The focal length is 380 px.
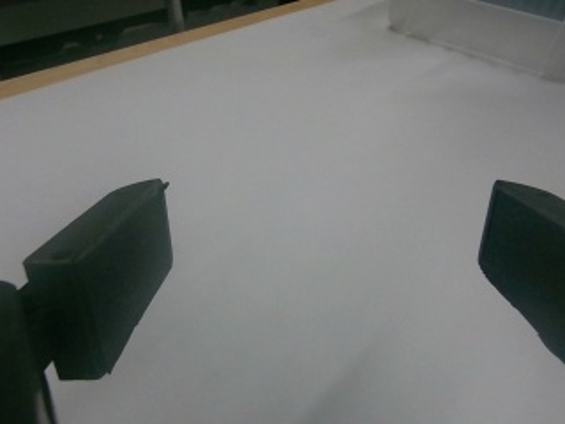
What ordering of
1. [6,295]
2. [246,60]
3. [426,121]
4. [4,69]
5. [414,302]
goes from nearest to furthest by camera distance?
1. [6,295]
2. [414,302]
3. [426,121]
4. [246,60]
5. [4,69]

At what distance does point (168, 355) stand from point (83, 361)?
0.10 m

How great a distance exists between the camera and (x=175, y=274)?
19.2 centimetres

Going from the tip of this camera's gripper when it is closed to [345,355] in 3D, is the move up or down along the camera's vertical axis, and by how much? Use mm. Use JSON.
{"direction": "down", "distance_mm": 55}

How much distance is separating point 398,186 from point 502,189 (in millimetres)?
162

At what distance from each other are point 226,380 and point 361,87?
27.8 cm

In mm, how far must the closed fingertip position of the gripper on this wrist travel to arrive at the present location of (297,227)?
106

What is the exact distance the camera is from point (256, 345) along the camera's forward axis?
166 mm

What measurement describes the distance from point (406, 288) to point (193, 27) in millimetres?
2151

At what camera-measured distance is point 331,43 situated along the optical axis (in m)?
0.41

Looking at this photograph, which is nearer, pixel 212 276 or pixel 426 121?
pixel 212 276

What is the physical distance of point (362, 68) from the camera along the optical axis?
373 millimetres

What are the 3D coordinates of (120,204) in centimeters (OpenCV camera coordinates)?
(-3.4, -0.2, 8.3)

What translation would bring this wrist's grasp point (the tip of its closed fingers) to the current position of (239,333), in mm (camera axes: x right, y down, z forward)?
(-35, 47, 58)

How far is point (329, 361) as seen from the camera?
0.16 metres

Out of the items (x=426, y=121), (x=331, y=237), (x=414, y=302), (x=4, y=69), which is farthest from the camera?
(x=4, y=69)

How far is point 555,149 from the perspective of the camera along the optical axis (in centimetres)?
28.4

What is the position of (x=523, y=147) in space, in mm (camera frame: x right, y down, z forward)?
(186, -50, 284)

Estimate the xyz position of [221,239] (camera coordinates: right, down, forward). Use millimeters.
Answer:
(-33, 15, 210)

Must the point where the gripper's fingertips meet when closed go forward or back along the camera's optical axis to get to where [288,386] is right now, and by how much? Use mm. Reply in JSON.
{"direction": "forward", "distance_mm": 42}

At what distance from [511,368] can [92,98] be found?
335 millimetres

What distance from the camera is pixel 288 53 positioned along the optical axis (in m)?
0.39

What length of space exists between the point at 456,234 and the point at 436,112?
143 mm

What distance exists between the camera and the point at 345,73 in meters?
0.36

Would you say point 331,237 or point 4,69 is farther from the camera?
point 4,69

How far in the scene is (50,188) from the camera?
9.28 inches

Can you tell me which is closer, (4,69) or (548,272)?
(548,272)
